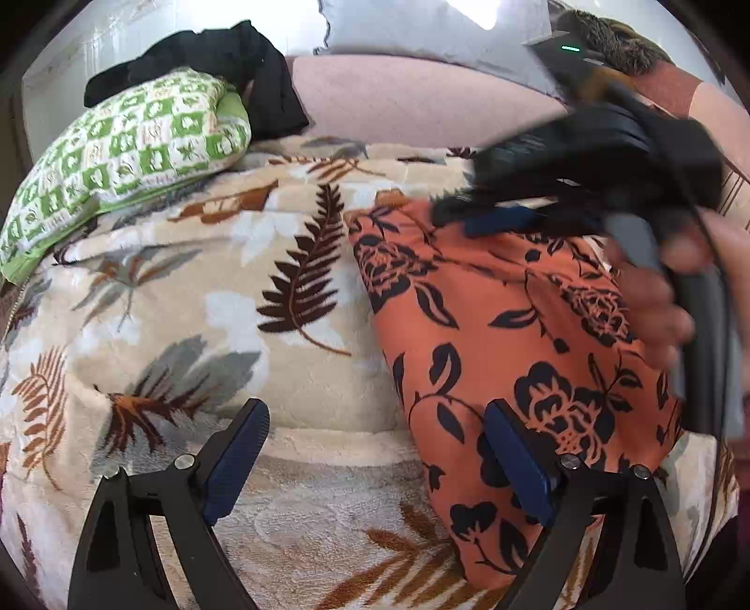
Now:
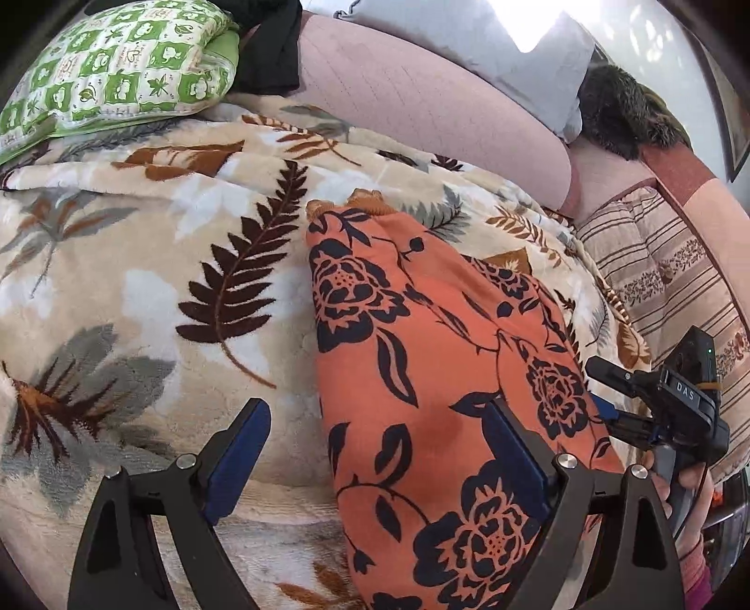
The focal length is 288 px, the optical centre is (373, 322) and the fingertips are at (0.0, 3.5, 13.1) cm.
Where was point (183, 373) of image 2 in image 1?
[269, 358]
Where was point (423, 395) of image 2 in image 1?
[462, 320]
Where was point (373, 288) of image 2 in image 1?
[406, 260]
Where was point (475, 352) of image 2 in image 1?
[502, 285]
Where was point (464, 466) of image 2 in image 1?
[512, 369]
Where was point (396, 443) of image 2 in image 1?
[445, 357]
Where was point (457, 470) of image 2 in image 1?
[506, 373]
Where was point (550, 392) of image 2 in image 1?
[594, 310]
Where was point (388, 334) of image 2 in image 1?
[423, 283]
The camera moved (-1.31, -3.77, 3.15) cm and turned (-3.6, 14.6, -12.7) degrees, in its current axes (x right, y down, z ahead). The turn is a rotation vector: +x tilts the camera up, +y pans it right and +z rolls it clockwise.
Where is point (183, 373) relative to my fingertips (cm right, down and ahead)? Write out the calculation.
Match in image 1: (269, 358)
Lens distortion: too large to triangulate
Depth ≈ 13.5 cm
Right of the camera ≈ -10.7 cm
Down from the camera ≈ 2.8 cm
Offset = (right, down, depth) - fingertips = (-10.7, 2.8, 13.5) - (0.0, 3.5, 13.1) = (-10.7, -0.7, 0.4) cm
Between the fingers? no
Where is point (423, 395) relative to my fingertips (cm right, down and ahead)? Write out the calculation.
Match in image 1: (462, 320)
Lens distortion: small
With the camera's turn undone = (462, 320) rotated by (3.6, -14.6, 12.7) degrees = (387, 313)
Parallax in y = 313 - 395 = -82 px
Pixels from centre = 313 - 322 = -9 px
Depth = (focal length * move down - pixels from centre * move ahead) / parallax = (288 * (-3.77) - (-9) * 3.15) / (-82) = (-1085.76 - (-28.35)) / (-82) = -1057.41 / (-82) = 12.9 cm
Right of the camera = (x - centre x) * depth / focal length = (423 - 373) * 12.9 / 288 = 2.2 cm
Down from the camera = (y - centre y) * depth / focal length = (395 - 322) * 12.9 / 288 = 3.3 cm
Offset = (right, down, depth) - fingertips = (2.2, 3.3, 12.9) - (0.0, 3.5, 13.1) = (2.2, -0.2, -0.2) cm
Between the fingers? maybe
